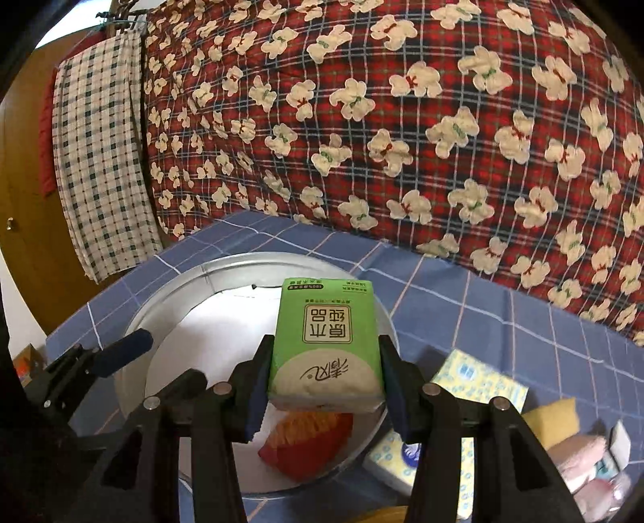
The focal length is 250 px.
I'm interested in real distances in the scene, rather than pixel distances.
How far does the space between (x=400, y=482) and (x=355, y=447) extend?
4.6 centimetres

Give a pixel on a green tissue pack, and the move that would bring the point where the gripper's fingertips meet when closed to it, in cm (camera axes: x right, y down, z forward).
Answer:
(328,322), offset (0.1, -1.6, -1.8)

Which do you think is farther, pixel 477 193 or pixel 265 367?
pixel 477 193

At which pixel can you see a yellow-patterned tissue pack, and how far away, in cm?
[479, 377], 16.8 cm

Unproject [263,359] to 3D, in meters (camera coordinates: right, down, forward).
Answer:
(-0.025, 0.034, 0.096)

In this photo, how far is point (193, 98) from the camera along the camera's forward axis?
433 millimetres

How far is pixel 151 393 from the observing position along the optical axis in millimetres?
191

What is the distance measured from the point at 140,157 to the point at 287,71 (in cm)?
68.0

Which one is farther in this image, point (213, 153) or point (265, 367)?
point (213, 153)

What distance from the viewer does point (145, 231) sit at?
76.7 cm

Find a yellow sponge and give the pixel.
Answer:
(550, 418)

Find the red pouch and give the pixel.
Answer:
(310,439)

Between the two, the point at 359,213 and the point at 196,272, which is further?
the point at 359,213

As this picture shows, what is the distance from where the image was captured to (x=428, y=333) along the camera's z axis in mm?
282

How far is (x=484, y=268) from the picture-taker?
37.2 centimetres

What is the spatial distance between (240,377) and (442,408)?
72mm

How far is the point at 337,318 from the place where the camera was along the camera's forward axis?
0.113 m

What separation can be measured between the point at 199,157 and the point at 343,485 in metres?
0.791

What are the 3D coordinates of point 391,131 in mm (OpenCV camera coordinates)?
(99, -216, 311)

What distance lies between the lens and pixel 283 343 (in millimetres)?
104

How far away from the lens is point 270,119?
39.6 cm
